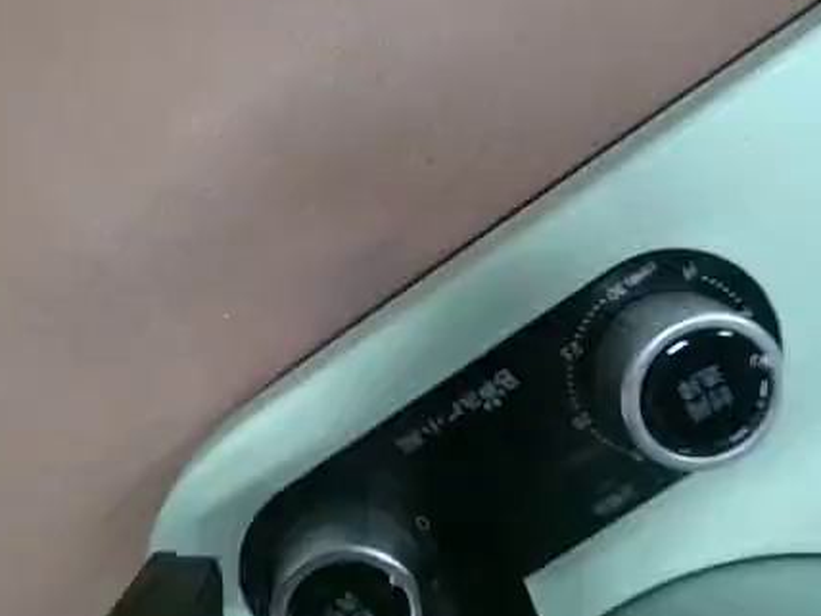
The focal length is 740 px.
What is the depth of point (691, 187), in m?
0.152
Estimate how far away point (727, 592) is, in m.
0.166
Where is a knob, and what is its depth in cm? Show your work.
Pixel: (689, 367)
Opposite edges: (598, 337), (768, 422)
Apparent span = sqrt((768 - 598)^2 + (422 - 337)^2) = 190 px
Real span ≈ 3.6 cm
Distance from the camera = focal length * real span / apparent span = 740 * 3.6 / 190 = 14.0 cm
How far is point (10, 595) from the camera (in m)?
0.233
